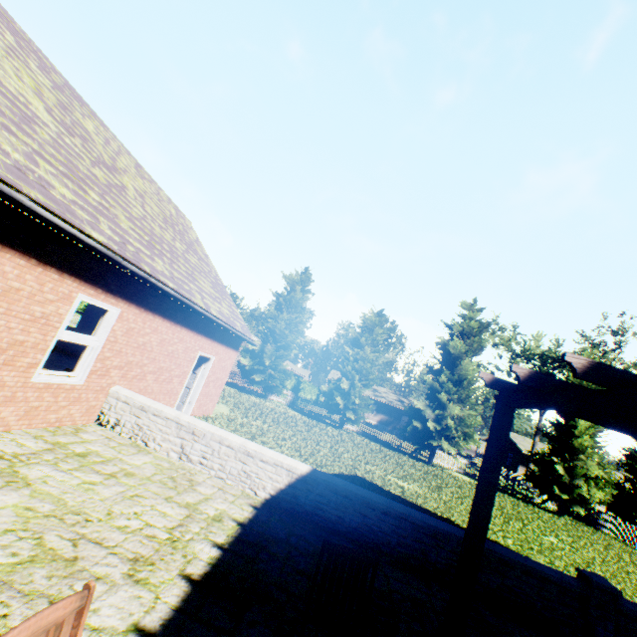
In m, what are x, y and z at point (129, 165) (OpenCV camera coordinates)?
(-6.10, -4.94, 10.30)

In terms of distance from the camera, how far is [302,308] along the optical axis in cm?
2952

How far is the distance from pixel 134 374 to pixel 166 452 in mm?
2142

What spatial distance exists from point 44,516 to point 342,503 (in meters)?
4.48

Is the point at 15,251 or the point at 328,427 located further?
the point at 328,427

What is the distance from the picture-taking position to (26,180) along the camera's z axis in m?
4.20

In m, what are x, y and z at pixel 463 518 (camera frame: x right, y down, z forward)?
(4.95, 6.82, 10.88)

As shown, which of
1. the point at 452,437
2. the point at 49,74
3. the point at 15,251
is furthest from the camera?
the point at 452,437

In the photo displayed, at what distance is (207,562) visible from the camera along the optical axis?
3729mm

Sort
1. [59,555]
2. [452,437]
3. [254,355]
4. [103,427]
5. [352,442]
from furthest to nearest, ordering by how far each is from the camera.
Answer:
[254,355]
[452,437]
[352,442]
[103,427]
[59,555]

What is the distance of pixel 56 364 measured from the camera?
38.0 ft

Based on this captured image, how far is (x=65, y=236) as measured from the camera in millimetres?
4676

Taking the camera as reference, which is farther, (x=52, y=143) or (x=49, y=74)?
(x=49, y=74)

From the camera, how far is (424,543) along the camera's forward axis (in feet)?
18.8

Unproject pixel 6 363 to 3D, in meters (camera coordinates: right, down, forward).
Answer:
(-4.63, 0.67, 4.72)

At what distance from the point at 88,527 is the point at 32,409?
2950mm

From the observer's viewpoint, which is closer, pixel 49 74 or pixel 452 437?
pixel 49 74

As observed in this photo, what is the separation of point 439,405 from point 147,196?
78.6 ft

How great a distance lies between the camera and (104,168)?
7.58 meters

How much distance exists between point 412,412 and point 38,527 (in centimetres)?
2446

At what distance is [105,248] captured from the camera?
545 centimetres

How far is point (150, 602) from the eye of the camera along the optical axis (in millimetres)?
2902

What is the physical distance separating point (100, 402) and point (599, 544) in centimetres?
2301
